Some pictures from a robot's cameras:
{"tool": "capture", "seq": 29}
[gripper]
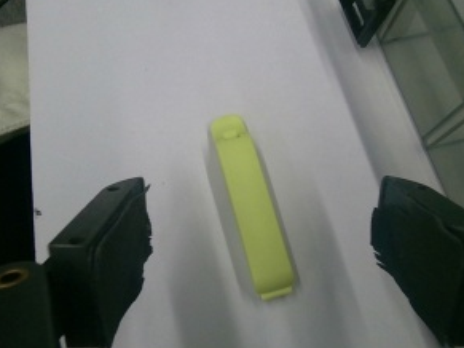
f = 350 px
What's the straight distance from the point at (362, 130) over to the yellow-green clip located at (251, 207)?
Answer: around 5.5 cm
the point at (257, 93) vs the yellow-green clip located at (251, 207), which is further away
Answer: the point at (257, 93)
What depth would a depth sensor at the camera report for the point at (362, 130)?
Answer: around 13.5 cm
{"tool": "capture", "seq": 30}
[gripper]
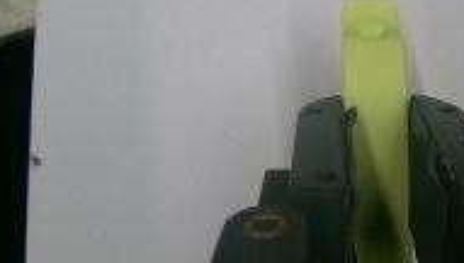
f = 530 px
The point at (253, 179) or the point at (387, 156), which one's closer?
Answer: the point at (387, 156)
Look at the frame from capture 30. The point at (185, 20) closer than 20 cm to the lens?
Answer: yes
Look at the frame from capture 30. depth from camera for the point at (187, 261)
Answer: around 13.2 cm
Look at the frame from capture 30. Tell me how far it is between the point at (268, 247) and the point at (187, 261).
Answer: around 7.1 cm
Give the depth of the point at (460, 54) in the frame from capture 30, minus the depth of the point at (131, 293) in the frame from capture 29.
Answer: 5.1 cm
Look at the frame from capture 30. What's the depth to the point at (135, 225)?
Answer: around 13.6 cm
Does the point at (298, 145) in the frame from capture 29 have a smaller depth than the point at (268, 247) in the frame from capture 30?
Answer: no
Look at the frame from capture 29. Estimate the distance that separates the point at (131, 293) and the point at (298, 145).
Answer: around 8.2 cm
